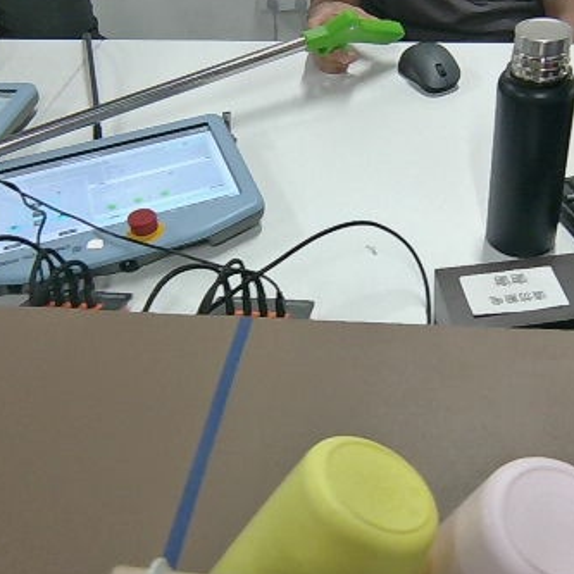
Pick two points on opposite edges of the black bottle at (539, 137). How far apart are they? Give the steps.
Actual size ≈ 6.7 cm
Opposite edges: (494, 131), (568, 142)
Size in the image = √((568 - 494)² + (142 - 131)²) = 75 px
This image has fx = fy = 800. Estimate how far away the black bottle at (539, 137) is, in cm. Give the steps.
Depth = focal length × actual size / size in the image = 800 × 6.7 / 75 = 71.5 cm
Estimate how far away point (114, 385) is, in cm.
54.5
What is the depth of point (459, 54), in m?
1.141
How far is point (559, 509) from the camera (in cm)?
28.5
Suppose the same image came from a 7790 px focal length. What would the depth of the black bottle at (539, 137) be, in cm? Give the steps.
Depth = focal length × actual size / size in the image = 7790 × 6.7 / 75 = 695.9 cm
